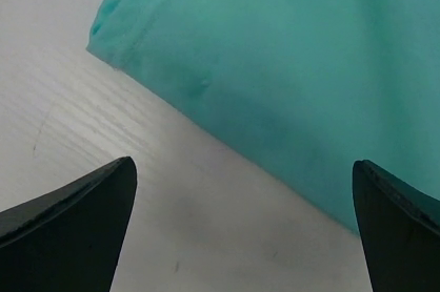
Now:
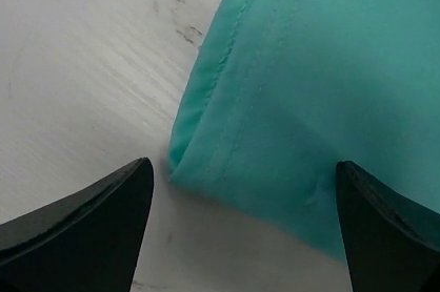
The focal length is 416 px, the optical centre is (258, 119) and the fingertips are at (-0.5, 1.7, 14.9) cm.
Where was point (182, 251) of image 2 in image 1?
[190, 274]
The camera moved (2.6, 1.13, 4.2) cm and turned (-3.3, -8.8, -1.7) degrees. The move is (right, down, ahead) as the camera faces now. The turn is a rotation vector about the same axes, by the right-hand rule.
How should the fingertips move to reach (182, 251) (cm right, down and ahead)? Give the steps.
Same point in image 1: (190, 274)
Lens distortion: small
With the camera's turn undone = (190, 274) rotated by (3.3, 8.8, 1.7) degrees = (251, 244)
Disparity in x = 251 - 182 = 69 px
Pixels from centre = 251 - 258 = -7 px
Depth = (focal length · move right - pixels from centre · move ahead) / disparity = (416 · 2.6 - (-7) · 4.2) / 69 = (1081.6 - (-29.4)) / 69 = 1111 / 69 = 16.1 cm
Right of the camera = (x - centre x) · depth / focal length = (182 - 258) · 16.1 / 416 = -2.9 cm
Down from the camera = (y - centre y) · depth / focal length = (251 - 119) · 16.1 / 416 = 5.1 cm
From the fingertips = (right, down, depth) - fingertips = (-2.9, 5.1, 16.1) - (-0.5, 1.7, 14.9) = (-2.4, 3.4, 1.2) cm
Between the fingers? no
